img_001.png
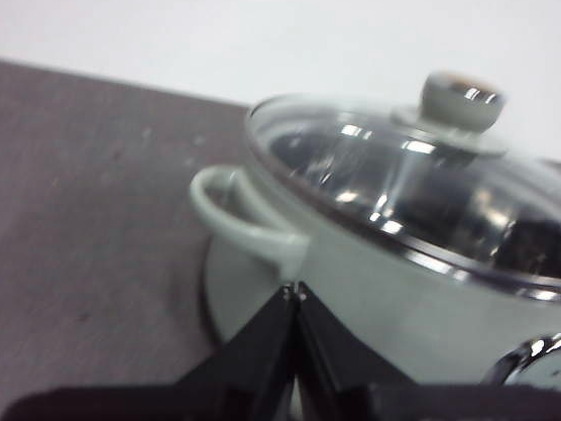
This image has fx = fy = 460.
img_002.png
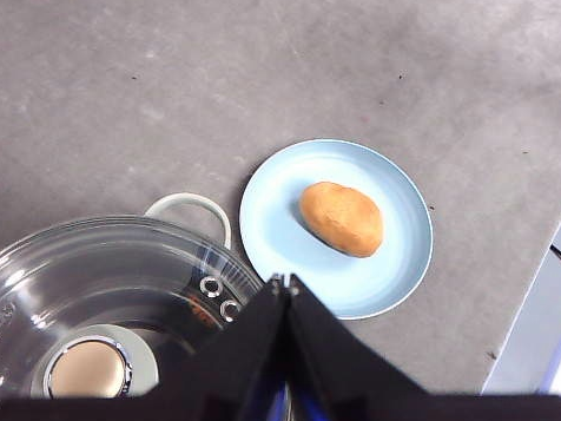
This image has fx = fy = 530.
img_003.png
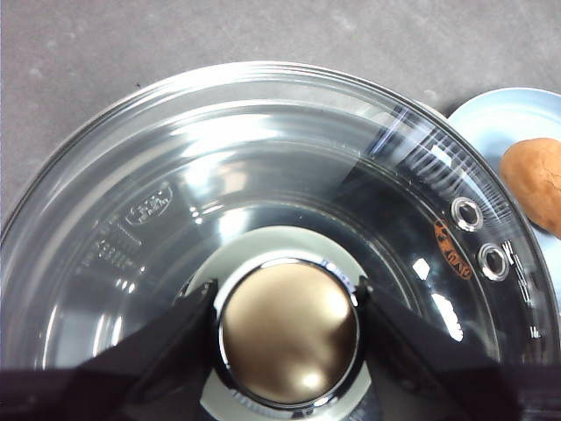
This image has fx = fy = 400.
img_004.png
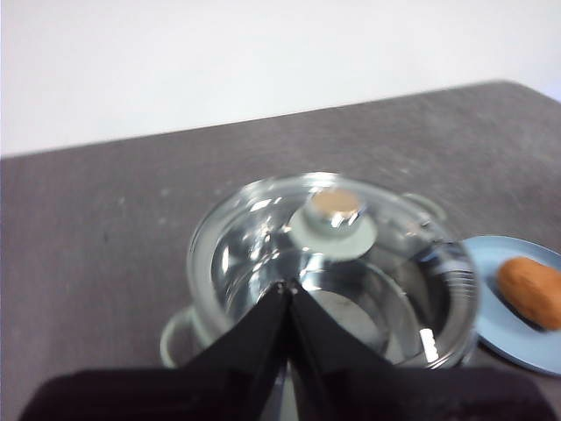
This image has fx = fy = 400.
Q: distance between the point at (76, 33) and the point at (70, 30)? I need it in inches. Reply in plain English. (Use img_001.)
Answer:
The point at (70, 30) lies at a distance from the point at (76, 33) of about 0.3in.
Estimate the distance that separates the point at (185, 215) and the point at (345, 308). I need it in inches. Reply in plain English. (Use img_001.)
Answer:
From the point at (185, 215) to the point at (345, 308) it is 10.0in.
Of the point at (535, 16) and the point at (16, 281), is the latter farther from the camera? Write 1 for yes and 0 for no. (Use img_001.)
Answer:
0
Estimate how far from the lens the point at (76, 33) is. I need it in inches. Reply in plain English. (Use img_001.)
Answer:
Seen from the camera, the point at (76, 33) lies at a depth of 26.6in.
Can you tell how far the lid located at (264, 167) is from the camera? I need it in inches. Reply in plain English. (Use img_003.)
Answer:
The depth of the lid located at (264, 167) is 7.0in.
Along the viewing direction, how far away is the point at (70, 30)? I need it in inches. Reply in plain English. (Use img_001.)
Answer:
Looking through the camera, the point at (70, 30) is about 26.4in away.
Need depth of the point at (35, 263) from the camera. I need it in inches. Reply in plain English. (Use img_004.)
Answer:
The depth of the point at (35, 263) is 19.9in.
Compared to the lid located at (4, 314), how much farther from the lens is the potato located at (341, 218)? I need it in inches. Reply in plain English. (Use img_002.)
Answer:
The front-to-back separation from the lid located at (4, 314) back to the potato located at (341, 218) is 5.3in.
